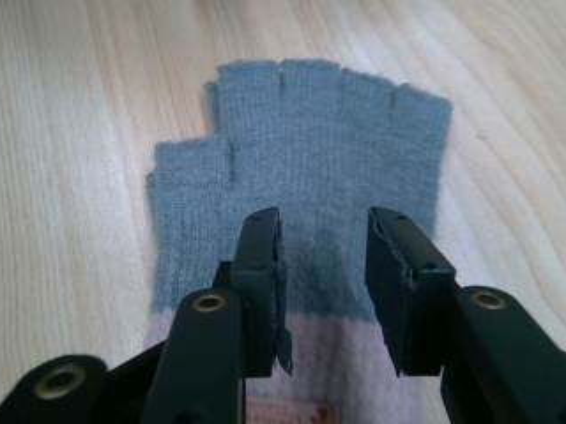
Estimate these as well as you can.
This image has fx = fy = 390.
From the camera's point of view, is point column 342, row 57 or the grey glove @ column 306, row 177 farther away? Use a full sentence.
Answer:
Checking the grey glove @ column 306, row 177 against point column 342, row 57, the farther from the camera turns out to be point column 342, row 57.
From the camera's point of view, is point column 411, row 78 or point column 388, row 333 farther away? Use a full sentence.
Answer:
Checking point column 388, row 333 against point column 411, row 78, the farther from the camera turns out to be point column 411, row 78.
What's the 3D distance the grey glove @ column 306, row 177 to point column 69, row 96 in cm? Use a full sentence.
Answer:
A string stretched from the grey glove @ column 306, row 177 to point column 69, row 96 would measure 11.4cm.
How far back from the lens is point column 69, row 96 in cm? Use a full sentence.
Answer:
Seen from the camera, point column 69, row 96 lies at a depth of 17.1cm.
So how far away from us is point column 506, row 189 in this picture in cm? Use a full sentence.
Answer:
From the lens, point column 506, row 189 is about 15.9cm away.
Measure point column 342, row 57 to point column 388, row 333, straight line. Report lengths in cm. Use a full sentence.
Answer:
The direct distance between point column 342, row 57 and point column 388, row 333 works out to 13.5cm.
